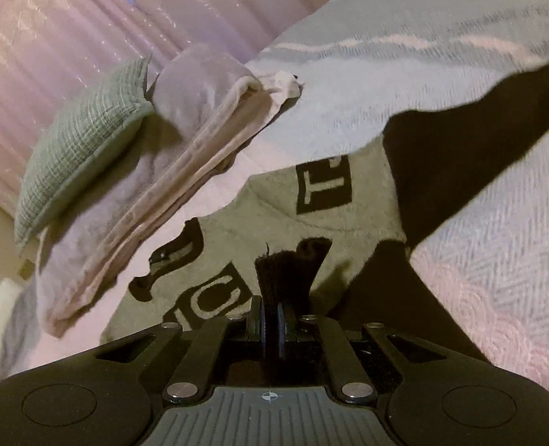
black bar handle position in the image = not in frame
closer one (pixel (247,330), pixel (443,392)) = pixel (443,392)
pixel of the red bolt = red bolt not visible
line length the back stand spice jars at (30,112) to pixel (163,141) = can't see any back stand spice jars
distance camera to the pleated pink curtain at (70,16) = 806 millimetres
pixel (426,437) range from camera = 38 millimetres
